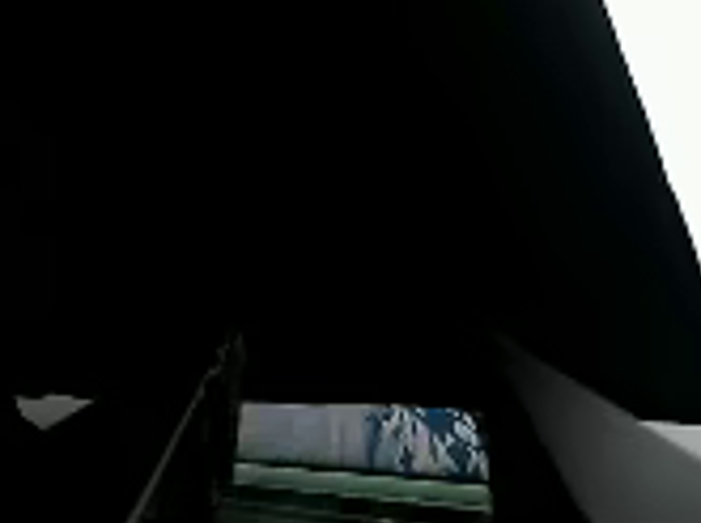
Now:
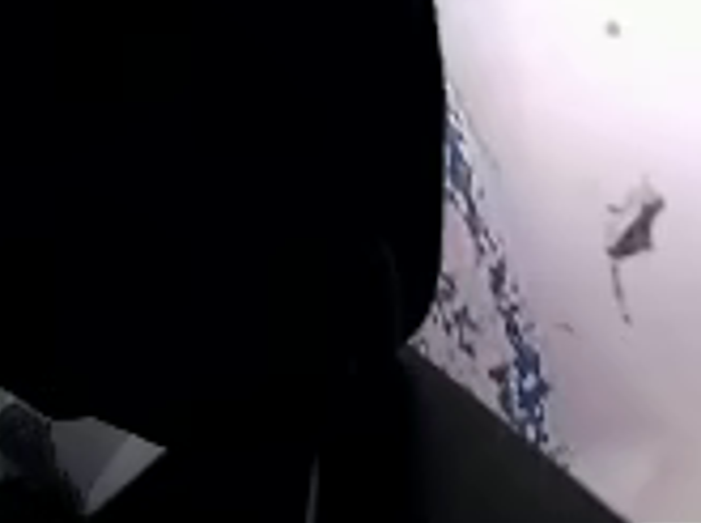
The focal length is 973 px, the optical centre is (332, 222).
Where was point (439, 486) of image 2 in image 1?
on the gripper
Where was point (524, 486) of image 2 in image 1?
on the gripper
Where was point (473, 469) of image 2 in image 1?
on the gripper
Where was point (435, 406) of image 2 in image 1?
on the gripper
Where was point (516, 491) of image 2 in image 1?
on the gripper
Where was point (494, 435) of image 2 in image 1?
on the gripper
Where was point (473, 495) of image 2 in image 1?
on the gripper
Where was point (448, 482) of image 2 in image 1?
on the gripper
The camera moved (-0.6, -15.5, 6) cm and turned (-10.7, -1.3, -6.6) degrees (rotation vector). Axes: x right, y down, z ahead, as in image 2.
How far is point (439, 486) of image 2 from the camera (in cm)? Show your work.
Match in image 1: it moves with the camera, so can't triangulate
Depth ≈ 11.0 cm
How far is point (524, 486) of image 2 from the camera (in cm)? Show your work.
Match in image 1: it moves with the camera, so can't triangulate
Depth ≈ 10.8 cm
